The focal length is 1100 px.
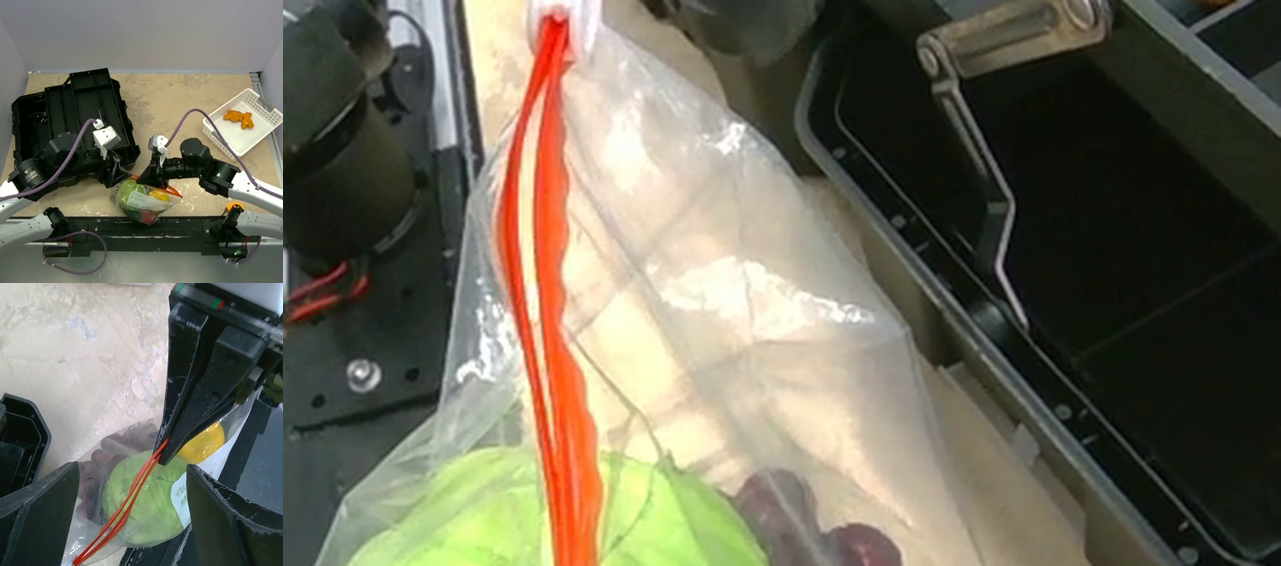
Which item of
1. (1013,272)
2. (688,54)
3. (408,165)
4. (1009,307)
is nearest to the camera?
(1009,307)

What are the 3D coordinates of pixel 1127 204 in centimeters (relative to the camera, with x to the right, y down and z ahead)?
(10.4, -2.4, 36.4)

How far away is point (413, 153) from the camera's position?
1.539 feet

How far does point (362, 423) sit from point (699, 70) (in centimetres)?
20.9

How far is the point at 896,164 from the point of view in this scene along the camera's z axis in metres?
0.33

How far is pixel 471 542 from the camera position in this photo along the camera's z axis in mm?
180

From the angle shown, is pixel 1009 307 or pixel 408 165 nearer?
pixel 1009 307

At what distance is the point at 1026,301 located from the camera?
35.2cm

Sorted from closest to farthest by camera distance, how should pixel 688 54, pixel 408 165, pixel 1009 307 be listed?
pixel 1009 307 < pixel 408 165 < pixel 688 54

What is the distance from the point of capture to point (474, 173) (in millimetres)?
490

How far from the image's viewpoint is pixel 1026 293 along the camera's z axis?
0.35m

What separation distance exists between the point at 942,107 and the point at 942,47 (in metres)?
0.02

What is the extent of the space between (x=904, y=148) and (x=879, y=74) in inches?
1.00

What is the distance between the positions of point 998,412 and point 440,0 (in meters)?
0.35

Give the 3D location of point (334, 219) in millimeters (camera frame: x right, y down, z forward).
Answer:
(-176, -26, 414)

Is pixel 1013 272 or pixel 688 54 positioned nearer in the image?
pixel 1013 272

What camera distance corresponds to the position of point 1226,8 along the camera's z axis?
0.673ft

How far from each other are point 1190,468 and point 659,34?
0.982 feet

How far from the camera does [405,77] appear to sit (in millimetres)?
501

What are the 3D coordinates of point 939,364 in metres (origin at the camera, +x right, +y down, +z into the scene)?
(0.051, 0.027, 0.382)

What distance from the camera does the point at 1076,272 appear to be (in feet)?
1.16

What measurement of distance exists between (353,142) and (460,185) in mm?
78
